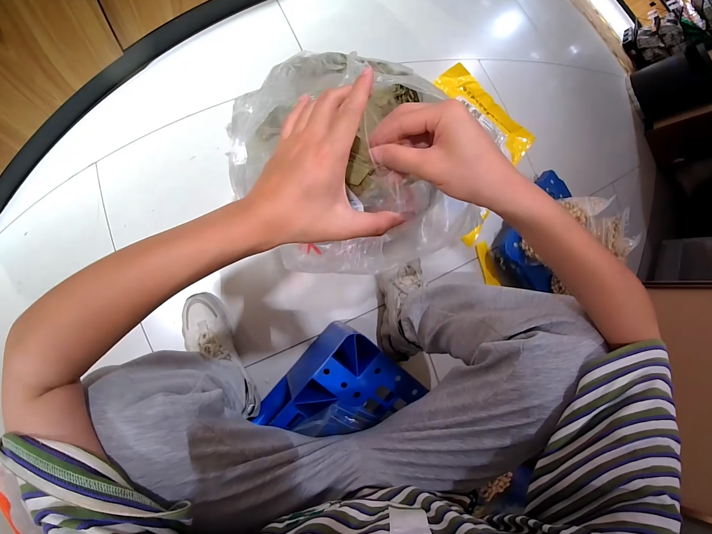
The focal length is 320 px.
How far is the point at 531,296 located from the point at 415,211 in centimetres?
27.9

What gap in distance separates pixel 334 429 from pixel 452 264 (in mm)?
486

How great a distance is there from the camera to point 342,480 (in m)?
0.355

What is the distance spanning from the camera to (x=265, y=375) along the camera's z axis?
656 millimetres

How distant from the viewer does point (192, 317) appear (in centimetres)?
55.9

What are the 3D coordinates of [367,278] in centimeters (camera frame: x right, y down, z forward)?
(2.5, 2.6, 71.4)

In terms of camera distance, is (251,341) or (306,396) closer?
(306,396)

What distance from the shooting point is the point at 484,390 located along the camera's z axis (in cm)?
33.0

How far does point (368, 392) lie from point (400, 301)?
19.1 cm

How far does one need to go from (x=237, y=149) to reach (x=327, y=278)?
43.1cm

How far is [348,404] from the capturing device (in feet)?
1.809

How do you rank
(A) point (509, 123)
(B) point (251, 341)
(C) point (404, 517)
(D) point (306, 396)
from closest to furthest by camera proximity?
(C) point (404, 517) → (D) point (306, 396) → (B) point (251, 341) → (A) point (509, 123)

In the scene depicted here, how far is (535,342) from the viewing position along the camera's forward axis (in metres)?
0.294

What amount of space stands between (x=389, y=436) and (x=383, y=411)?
0.175 meters

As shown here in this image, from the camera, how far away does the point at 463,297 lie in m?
0.482

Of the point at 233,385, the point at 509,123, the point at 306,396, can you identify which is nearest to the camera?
the point at 233,385

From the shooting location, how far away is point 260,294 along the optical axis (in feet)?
2.151

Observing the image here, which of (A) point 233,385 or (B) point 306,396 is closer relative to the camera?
(A) point 233,385

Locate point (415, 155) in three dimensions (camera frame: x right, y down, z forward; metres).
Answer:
(0.046, -0.086, 0.233)

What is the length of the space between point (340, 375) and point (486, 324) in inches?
11.20

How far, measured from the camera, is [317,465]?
0.335 meters

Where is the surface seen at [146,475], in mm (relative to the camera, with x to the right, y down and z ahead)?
(-146, 145, 149)

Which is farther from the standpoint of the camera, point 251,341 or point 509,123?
point 509,123
